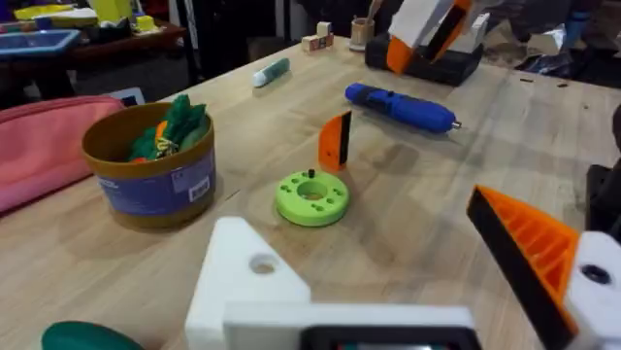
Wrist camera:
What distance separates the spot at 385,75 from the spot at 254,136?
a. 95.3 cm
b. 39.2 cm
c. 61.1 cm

b.

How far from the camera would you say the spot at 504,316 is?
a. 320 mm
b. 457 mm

a.

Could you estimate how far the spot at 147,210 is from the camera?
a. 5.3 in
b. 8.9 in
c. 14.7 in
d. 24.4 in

c.

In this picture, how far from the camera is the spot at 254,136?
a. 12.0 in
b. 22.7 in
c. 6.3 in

b.

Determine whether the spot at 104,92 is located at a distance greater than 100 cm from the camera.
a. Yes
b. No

a.

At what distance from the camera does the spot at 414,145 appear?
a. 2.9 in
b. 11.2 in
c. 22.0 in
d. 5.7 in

c.

